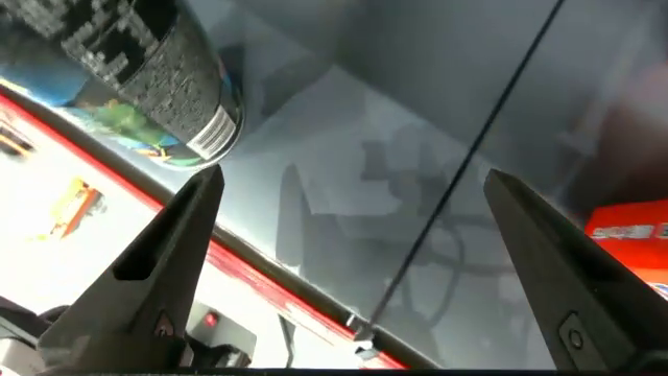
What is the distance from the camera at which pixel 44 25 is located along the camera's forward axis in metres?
0.078

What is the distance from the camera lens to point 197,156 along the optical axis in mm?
183

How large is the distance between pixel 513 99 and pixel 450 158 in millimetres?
58

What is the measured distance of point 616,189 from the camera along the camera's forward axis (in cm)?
21.5

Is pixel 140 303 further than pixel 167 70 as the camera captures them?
No

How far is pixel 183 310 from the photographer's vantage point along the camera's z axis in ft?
0.288

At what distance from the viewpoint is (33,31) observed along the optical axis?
0.255 feet

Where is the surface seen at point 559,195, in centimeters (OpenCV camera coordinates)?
(14.3, 0.6, 21.3)

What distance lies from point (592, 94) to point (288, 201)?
204 millimetres

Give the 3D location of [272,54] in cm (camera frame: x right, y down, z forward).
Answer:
(-3.8, -8.5, 22.1)

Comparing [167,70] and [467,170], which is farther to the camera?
[467,170]

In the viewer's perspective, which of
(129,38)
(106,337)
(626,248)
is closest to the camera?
(106,337)

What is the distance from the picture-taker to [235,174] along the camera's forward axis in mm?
205

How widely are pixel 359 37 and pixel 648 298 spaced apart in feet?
0.662

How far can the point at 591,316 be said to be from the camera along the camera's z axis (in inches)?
2.80

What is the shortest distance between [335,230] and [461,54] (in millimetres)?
140

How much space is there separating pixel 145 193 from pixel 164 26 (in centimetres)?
12.6

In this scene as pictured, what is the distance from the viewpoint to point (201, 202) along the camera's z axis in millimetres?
100

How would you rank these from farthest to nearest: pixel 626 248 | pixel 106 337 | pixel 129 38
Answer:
pixel 626 248 → pixel 129 38 → pixel 106 337

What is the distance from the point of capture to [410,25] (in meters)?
0.226

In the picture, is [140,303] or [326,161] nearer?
[140,303]

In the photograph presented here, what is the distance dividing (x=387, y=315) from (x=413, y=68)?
0.154m

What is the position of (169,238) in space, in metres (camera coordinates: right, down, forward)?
(-0.042, 0.013, 0.087)
